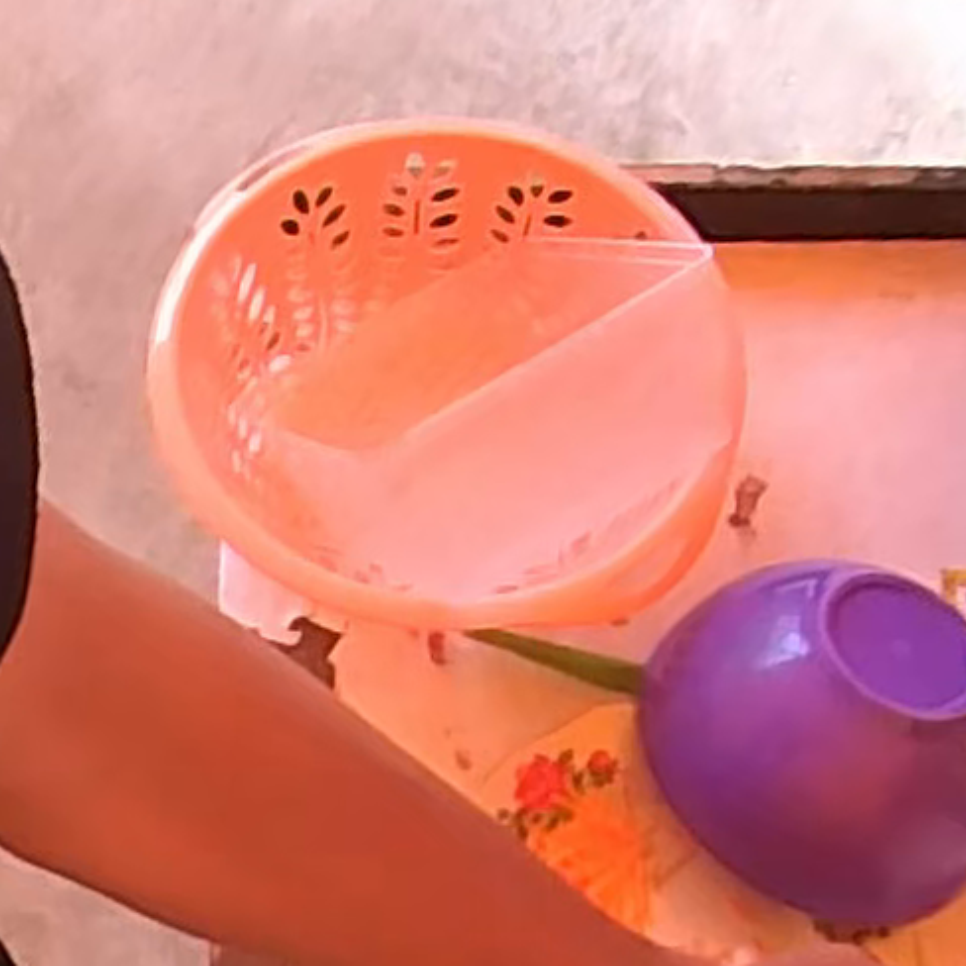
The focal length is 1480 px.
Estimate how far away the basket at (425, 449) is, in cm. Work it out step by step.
Opposite edges: (144, 380), (747, 380)
Actual size ≈ 26.9 cm
Apparent size = 747 - 144 = 603 px
Distance from the camera = focal length · actual size / apparent size = 1480 · 26.9 / 603 = 66.0 cm
